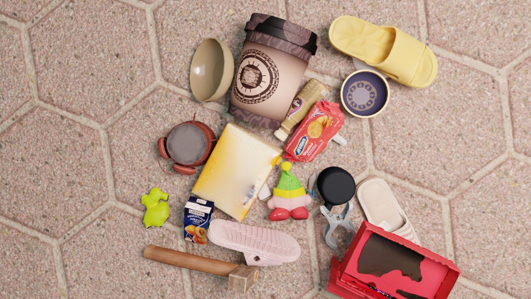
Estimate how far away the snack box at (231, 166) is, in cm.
91.4
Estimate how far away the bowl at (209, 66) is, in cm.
91.1
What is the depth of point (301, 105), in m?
0.89
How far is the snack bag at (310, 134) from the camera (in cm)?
89.2
